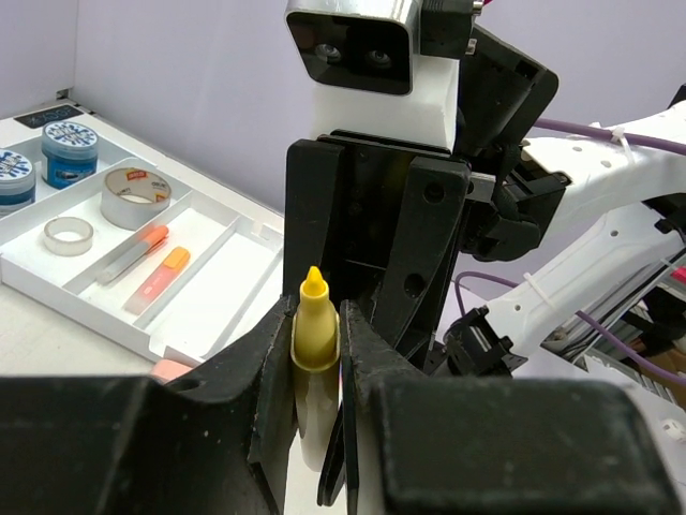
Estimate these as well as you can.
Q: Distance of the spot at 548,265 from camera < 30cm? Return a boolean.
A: false
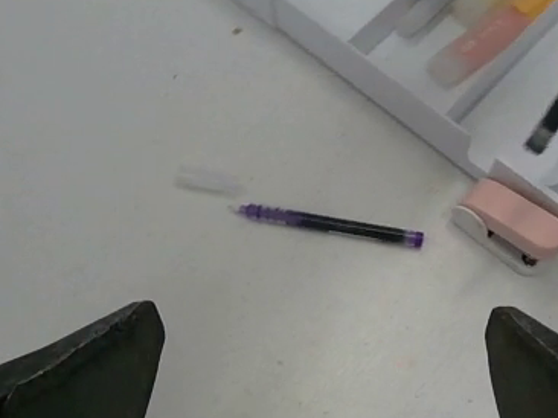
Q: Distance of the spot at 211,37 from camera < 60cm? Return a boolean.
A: true
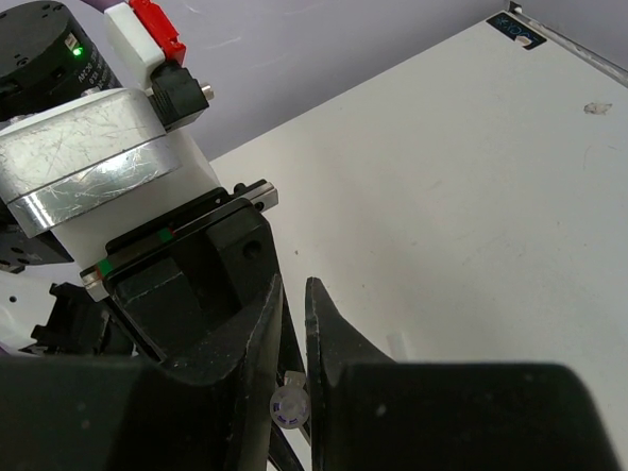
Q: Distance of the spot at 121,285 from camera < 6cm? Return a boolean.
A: false
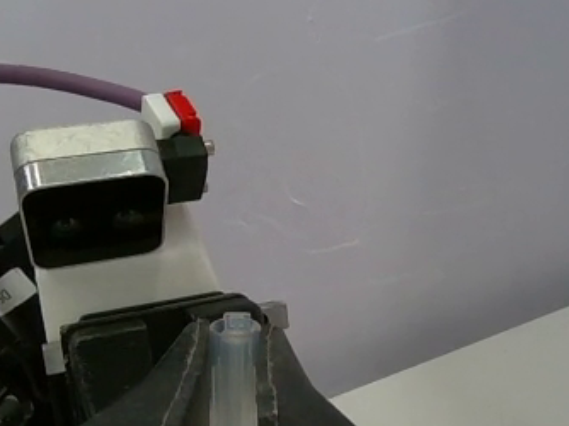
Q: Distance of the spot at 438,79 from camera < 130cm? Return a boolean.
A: true
